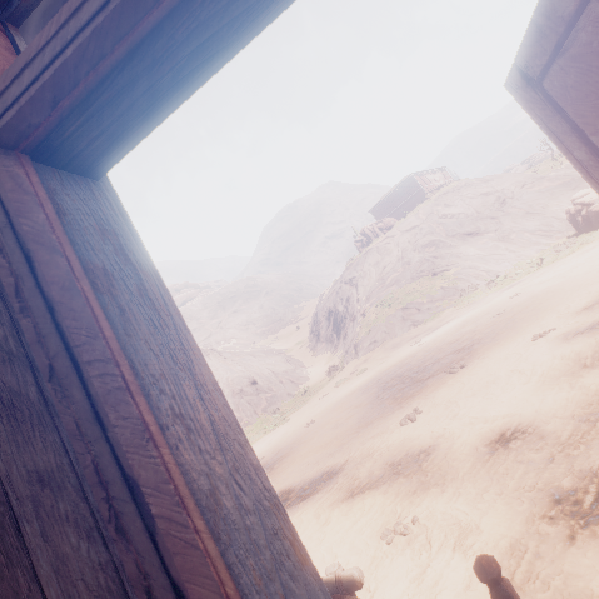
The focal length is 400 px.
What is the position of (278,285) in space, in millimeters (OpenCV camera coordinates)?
(-3918, -2702, 70722)

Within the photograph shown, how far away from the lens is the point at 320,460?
1077 centimetres

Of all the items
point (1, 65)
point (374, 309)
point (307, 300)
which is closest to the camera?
point (1, 65)

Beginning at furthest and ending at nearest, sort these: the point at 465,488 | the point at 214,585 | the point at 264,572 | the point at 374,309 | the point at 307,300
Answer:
the point at 307,300 → the point at 374,309 → the point at 465,488 → the point at 264,572 → the point at 214,585

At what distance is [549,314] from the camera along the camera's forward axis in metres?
11.2

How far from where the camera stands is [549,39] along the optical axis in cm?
151

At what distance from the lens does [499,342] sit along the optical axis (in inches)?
455

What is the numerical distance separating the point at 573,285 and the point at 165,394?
14821 mm

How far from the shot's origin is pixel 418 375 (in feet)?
44.7

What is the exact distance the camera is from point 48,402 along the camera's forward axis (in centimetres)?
81

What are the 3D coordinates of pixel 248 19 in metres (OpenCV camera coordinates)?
(-0.10, -0.57, 0.76)

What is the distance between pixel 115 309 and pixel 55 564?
52cm

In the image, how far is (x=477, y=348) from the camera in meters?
12.3

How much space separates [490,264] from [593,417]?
24.0 meters

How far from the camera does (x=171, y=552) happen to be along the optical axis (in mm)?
629

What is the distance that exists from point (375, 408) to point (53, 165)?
41.9ft

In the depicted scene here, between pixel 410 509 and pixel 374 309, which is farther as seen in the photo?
pixel 374 309

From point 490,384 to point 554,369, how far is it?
1.46 metres

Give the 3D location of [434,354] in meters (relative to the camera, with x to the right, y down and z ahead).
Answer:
(4.94, 1.95, 15.39)

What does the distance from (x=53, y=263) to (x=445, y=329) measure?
67.0 feet

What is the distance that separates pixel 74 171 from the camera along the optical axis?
0.88 meters

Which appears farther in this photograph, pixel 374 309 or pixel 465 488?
pixel 374 309

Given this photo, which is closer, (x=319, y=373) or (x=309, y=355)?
(x=319, y=373)
